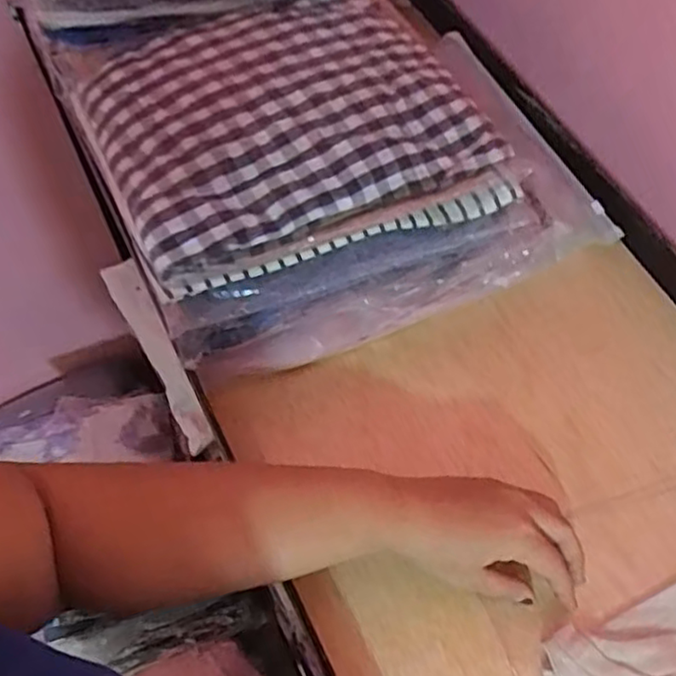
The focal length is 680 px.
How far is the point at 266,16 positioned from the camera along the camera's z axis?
0.564 metres

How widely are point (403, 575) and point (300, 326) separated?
0.658 ft

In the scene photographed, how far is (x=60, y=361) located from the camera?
4.251 ft

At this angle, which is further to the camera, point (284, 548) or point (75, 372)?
point (75, 372)

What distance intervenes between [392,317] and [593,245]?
19.2cm

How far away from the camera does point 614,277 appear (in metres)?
0.578

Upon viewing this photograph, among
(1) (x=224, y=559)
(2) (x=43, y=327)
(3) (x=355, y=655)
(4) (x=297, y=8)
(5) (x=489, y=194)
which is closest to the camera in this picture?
(1) (x=224, y=559)

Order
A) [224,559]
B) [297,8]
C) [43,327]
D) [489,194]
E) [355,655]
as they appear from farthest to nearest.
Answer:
1. [43,327]
2. [297,8]
3. [489,194]
4. [355,655]
5. [224,559]

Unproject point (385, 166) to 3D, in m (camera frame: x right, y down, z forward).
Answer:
(0.033, -0.116, 0.484)

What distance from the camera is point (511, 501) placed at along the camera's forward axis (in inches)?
15.80

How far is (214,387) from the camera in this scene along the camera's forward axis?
51.0 centimetres

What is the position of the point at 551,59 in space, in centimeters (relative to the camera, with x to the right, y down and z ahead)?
(25.6, -32.8, 84.2)

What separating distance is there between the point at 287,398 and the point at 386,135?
20.3 centimetres

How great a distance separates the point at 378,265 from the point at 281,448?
154 mm

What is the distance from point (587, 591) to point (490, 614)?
6.9 cm

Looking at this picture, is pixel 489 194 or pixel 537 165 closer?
pixel 489 194

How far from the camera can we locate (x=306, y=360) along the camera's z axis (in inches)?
20.97

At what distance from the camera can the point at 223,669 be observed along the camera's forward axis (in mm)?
1145

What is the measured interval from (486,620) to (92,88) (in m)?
0.464

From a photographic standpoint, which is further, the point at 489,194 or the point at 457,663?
the point at 489,194

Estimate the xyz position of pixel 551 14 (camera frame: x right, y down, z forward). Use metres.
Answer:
(0.237, -0.353, 0.787)

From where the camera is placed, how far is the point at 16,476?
35.1 cm

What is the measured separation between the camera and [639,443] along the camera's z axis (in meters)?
0.496
